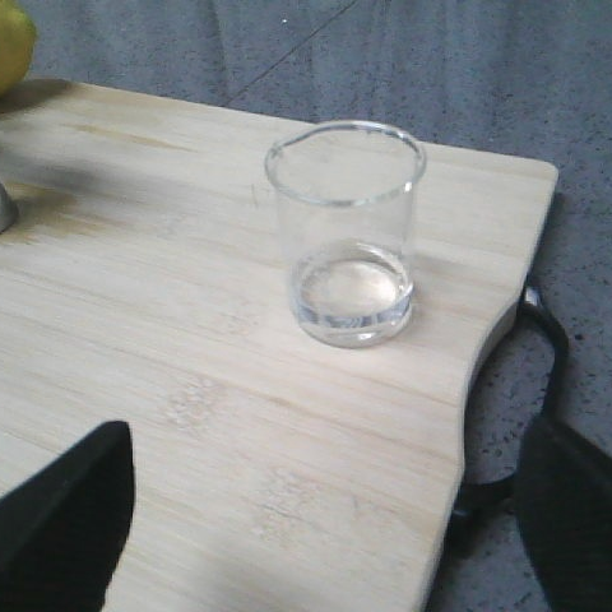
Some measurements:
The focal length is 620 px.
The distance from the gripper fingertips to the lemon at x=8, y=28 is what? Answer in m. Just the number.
0.332

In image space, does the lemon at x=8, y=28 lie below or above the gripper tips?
above

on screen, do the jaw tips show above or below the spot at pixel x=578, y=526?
above

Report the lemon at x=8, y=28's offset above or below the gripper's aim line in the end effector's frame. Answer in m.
0.085 up

